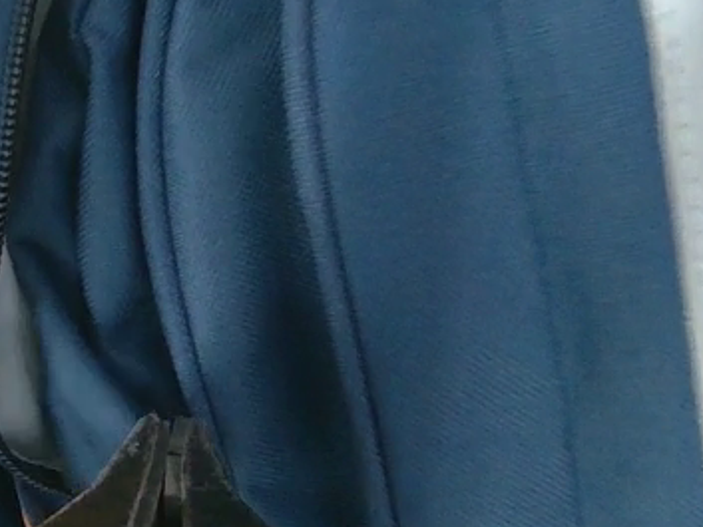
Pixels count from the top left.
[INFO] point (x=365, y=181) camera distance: 158 mm
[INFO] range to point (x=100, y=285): 170 mm
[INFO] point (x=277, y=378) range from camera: 164 mm
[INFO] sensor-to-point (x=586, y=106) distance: 146 mm
